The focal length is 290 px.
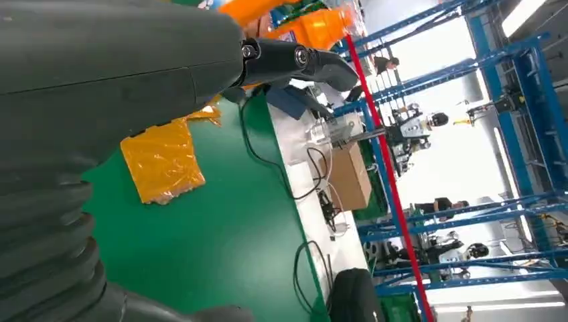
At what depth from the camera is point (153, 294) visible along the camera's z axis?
34.2 cm

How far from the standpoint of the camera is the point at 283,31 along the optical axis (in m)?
0.531
